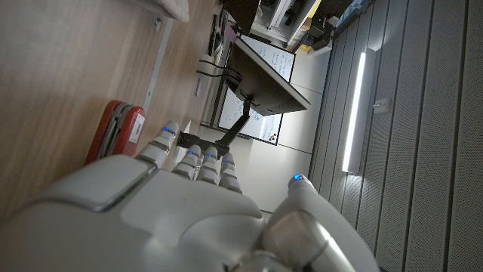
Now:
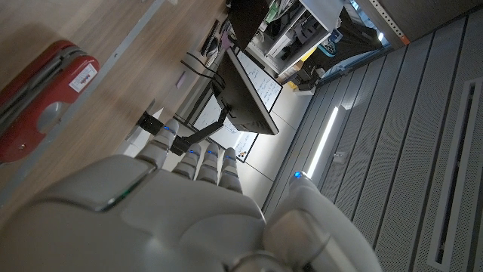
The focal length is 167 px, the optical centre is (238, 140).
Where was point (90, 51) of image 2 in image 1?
[131, 100]
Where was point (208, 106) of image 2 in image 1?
[227, 102]
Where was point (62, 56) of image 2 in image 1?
[116, 116]
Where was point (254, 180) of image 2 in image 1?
[290, 157]
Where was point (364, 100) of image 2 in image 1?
[397, 32]
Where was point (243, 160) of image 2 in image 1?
[275, 142]
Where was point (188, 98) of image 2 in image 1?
[206, 101]
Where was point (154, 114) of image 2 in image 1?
[185, 129]
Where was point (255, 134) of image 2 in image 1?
[280, 115]
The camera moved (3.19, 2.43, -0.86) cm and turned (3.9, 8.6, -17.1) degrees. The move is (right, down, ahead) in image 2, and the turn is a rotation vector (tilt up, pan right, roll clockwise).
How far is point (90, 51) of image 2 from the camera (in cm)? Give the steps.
In image 1: (131, 100)
Lens distortion: small, but non-square pixels can throw off triangulation
Depth ≈ 20.4 cm
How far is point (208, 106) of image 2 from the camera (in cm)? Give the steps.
In image 1: (227, 102)
Lens distortion: small
Without the rotation = (227, 102) rotated by (-3.9, -8.6, 17.1) degrees = (212, 108)
Disparity in x = 212 - 208 = 4 px, too small to triangulate
Depth ≈ 195.1 cm
